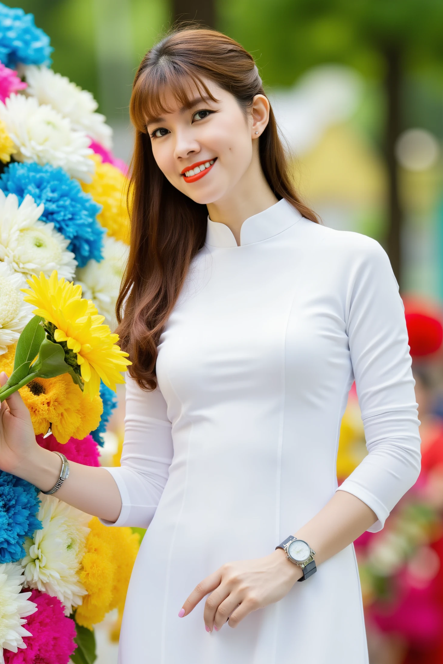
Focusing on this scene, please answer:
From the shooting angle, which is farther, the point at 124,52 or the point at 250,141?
the point at 124,52

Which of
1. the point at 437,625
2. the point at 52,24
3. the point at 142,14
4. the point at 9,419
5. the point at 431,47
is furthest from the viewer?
the point at 142,14

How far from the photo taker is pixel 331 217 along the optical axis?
70.7 m

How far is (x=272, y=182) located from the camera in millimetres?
4804

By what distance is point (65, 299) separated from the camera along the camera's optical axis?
395 cm

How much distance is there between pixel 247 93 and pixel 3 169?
23.3 inches

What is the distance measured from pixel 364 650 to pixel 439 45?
1924cm

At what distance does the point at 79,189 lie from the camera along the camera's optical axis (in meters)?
4.84

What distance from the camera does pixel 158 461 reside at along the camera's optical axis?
15.8 feet

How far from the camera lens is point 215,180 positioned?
176 inches

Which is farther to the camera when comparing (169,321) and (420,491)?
(420,491)

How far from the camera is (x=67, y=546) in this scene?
4.51 m

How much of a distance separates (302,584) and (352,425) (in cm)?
692

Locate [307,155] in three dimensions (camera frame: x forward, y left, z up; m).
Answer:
(70.62, -2.67, 5.45)

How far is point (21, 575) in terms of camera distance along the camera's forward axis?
172 inches

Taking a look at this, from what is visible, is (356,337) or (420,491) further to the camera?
(420,491)

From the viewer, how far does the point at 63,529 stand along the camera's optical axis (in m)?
4.52

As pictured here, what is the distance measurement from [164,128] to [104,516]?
796mm

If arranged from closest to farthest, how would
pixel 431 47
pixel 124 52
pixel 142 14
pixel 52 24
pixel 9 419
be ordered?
pixel 9 419
pixel 431 47
pixel 52 24
pixel 142 14
pixel 124 52

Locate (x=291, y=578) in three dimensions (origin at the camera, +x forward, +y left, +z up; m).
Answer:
(4.04, -0.12, -0.44)

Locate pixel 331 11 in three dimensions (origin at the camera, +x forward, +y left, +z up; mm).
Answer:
(22848, -1097, 3200)

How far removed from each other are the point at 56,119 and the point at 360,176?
67939 millimetres

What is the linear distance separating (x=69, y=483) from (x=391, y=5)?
59.5ft
